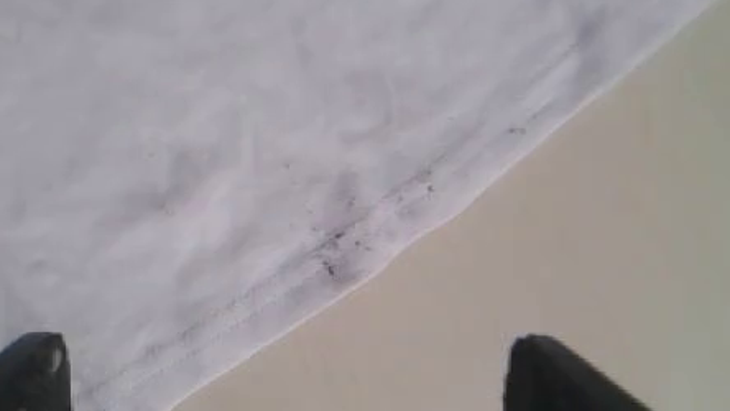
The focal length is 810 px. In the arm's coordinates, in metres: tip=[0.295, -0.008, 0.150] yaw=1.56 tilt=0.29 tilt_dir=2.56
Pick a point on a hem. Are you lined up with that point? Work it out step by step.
Hem: pixel (339, 240)
Where the gripper would land: (200, 205)
Gap right in the image: about 0.051 m
Gap up in the image: about -0.013 m
Image right, in the arm's axes = (cos(yaw), sin(yaw)) = (cos(1.56), sin(1.56)) = (0.011, 1.000)
Image up, in the arm's axes = (-sin(yaw), cos(yaw)) = (-1.000, 0.011)
Move = gap right * image right + gap up * image up = 0.051 * (0.011, 1.000) + (-0.013) * (-1.000, 0.011) = (0.014, 0.051) m
New position = tip + move = (0.295, -0.008) + (0.014, 0.051) = (0.309, 0.043) m
Distance to move = sqrt(0.014^2 + 0.051^2) = 0.053 m
Lined up (within 0.02 m)? 0.053 >= 0.02, so no
